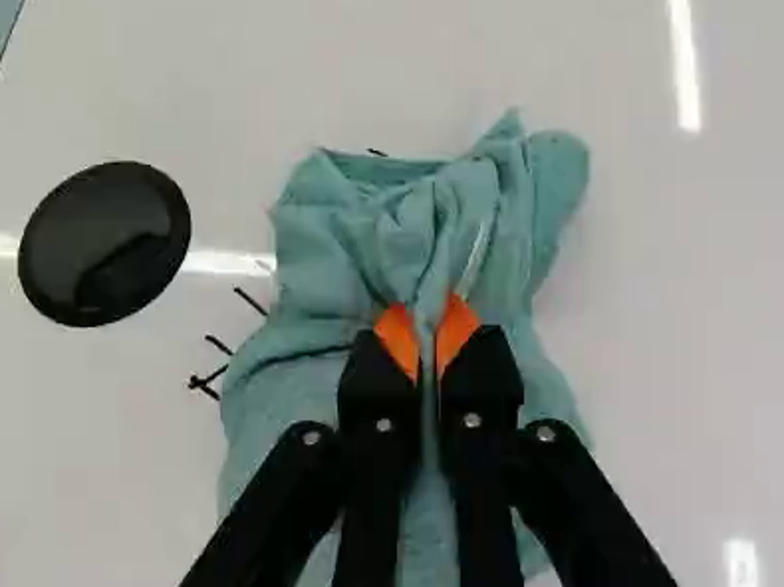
| width of the black disc in scene (centimeters) | 8.9 |
| closer to viewer the black disc vs the green towel | green towel |
| distance the green towel located at (376, 233) to the black disc located at (108, 238) (centimeters) | 16.3 |
